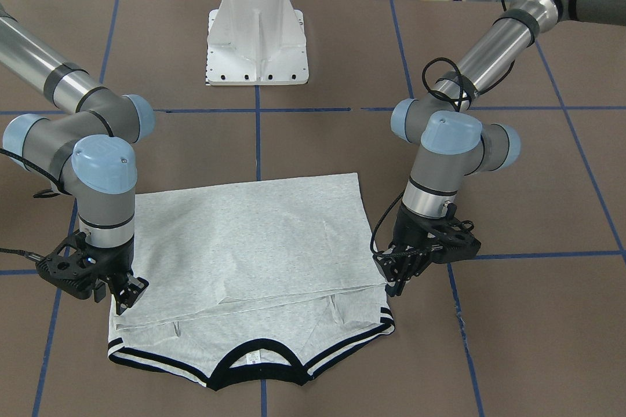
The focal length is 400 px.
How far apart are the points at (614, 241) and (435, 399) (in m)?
0.56
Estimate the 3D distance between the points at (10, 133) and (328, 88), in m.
0.73
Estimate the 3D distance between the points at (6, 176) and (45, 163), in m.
0.47
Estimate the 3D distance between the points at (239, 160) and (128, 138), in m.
0.32
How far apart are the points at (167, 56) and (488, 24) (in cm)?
92.5
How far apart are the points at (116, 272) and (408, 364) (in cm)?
55.2
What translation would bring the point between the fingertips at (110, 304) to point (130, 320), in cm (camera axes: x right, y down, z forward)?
2.3, 3.7, 3.2
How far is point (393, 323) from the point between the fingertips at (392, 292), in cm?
7.5
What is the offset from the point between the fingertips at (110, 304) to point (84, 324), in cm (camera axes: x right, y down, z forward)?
-7.0, 4.9, 4.8
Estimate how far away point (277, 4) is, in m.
0.93
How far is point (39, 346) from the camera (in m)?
0.75
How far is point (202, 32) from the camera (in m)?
1.10
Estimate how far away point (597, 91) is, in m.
1.08
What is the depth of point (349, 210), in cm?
88.5
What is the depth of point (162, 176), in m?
0.91
